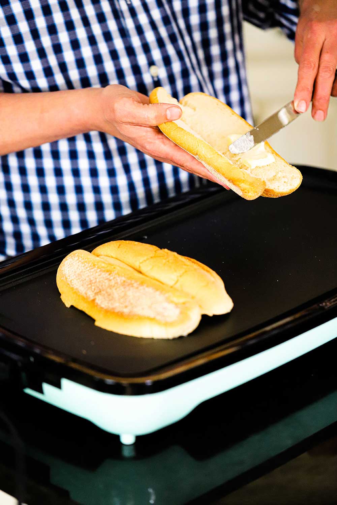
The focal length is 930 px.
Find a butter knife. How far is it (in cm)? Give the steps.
Pixel: (265, 129)
Edge pixels: (231, 152), (294, 109)
Apparent size = sqrt((294 - 231)**2 + (152 - 109)**2) = 76 px
Real size ~ 7.9 cm
Depth = focal length * real size / apparent size = 930 * 7.9 / 76 = 96.7 cm
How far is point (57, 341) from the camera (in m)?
0.832
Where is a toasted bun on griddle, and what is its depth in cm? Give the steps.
Pixel: (141, 289)
Edge pixels: (57, 276), (232, 304)
Apparent size = sqrt((232 - 57)**2 + (304 - 276)**2) = 177 px
Real size ~ 16.3 cm
Depth = focal length * real size / apparent size = 930 * 16.3 / 177 = 85.6 cm
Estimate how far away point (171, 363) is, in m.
0.785
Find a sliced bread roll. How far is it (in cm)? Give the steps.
Pixel: (214, 149)
Edge pixels: (154, 90), (289, 193)
Apparent size = sqrt((289 - 154)**2 + (193 - 90)**2) = 170 px
Real size ~ 18.0 cm
Depth = focal length * real size / apparent size = 930 * 18.0 / 170 = 98.5 cm
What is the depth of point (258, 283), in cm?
90.8
